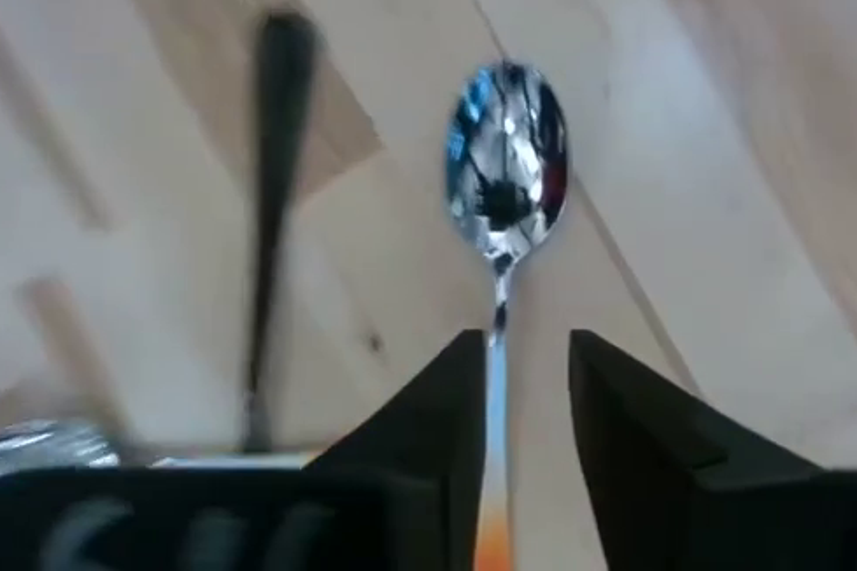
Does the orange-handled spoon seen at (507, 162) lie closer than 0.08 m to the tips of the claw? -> Yep.
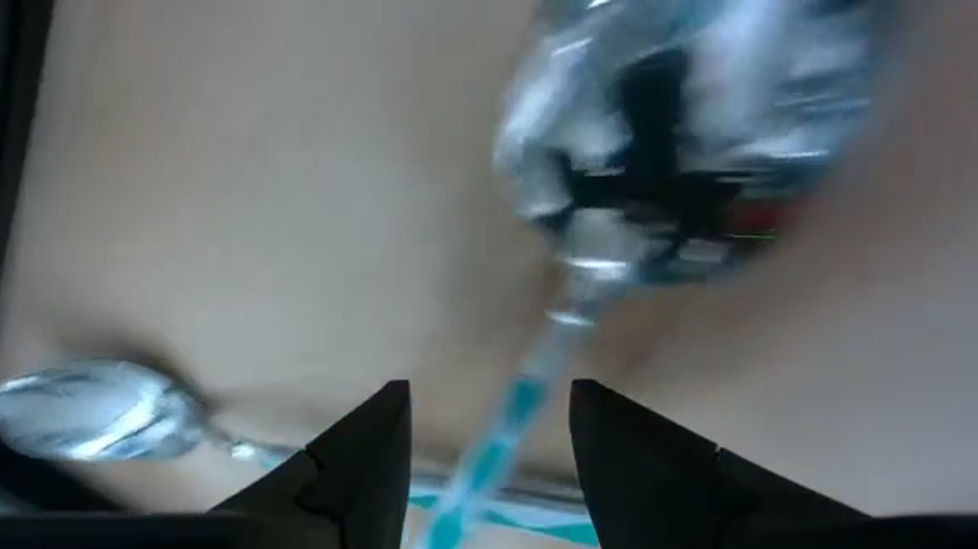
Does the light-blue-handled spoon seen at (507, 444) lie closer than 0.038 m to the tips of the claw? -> Yep.
